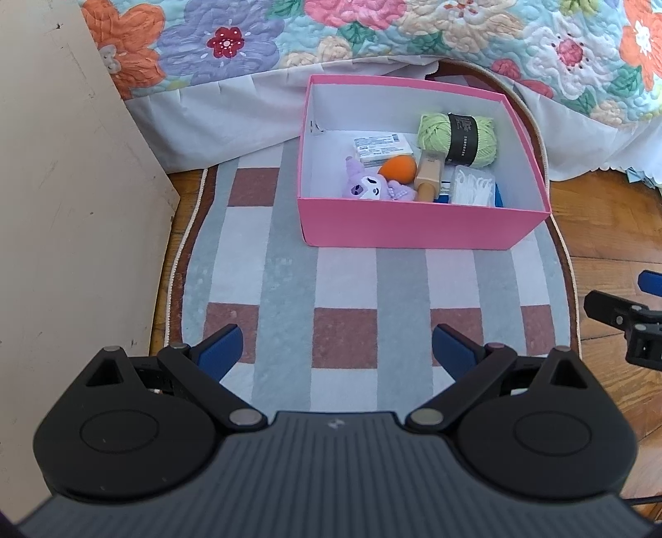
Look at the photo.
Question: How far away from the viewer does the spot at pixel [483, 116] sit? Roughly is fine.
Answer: 38 cm

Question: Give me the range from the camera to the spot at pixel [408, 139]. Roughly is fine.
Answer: 44 cm

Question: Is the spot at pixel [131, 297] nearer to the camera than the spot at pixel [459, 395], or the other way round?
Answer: the spot at pixel [459, 395]

